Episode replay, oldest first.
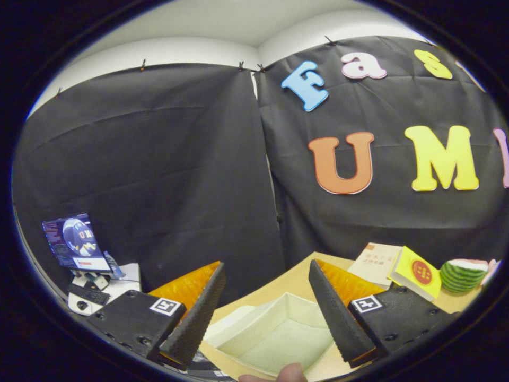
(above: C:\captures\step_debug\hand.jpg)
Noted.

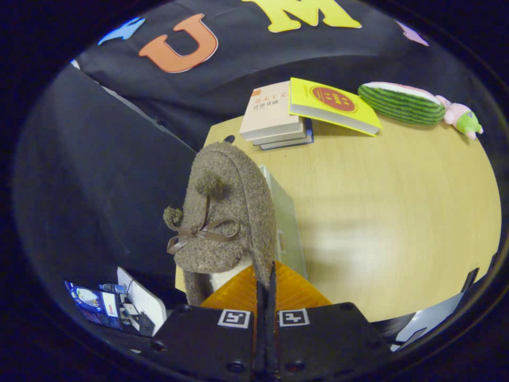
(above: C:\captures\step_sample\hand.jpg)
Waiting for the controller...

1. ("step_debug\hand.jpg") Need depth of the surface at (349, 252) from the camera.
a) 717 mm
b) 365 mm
a
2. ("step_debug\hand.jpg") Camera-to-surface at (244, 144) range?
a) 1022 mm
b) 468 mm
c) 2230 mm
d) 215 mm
a
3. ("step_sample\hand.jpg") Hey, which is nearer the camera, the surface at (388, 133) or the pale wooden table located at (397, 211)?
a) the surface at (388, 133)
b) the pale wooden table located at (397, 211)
b
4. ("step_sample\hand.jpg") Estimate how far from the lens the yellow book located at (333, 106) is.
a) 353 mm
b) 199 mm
a
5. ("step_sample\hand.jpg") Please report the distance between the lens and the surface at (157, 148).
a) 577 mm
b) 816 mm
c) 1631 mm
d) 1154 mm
b
